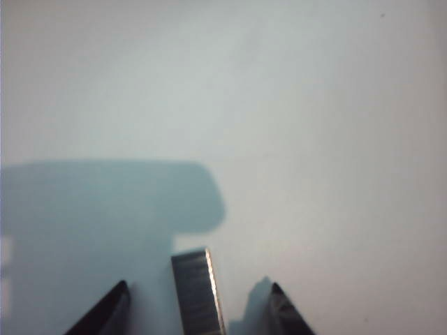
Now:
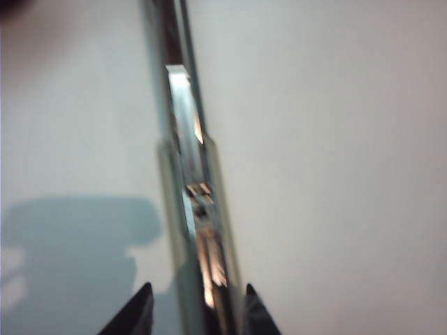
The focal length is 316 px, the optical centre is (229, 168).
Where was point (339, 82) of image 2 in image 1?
out of view
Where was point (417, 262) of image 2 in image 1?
out of view
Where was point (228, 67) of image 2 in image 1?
out of view
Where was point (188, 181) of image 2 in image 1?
out of view
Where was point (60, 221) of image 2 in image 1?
[353, 98]
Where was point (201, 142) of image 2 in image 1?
out of view
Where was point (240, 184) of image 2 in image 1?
out of view
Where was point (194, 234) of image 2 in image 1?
out of view
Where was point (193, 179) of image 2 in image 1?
out of view
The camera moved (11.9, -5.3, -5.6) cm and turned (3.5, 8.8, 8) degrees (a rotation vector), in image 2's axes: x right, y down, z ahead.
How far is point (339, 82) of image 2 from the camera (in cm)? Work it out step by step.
Match in image 1: out of view, so can't triangulate
Estimated depth ≈ 23.4 cm
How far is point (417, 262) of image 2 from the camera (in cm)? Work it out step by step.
Match in image 1: out of view, so can't triangulate
Estimated depth ≈ 21.4 cm
